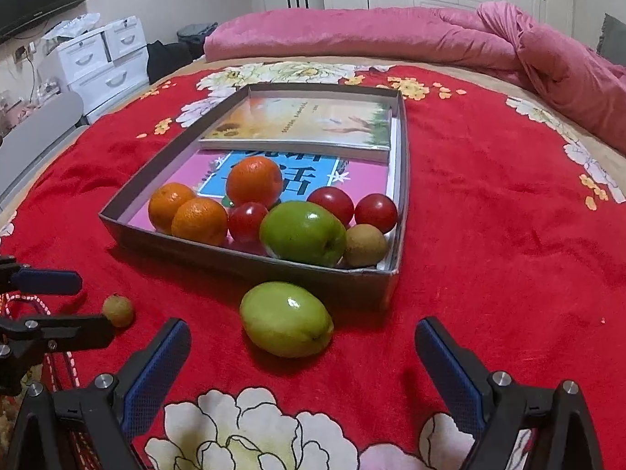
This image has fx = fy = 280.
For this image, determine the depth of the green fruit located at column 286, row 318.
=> about 131 mm
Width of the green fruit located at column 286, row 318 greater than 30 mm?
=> yes
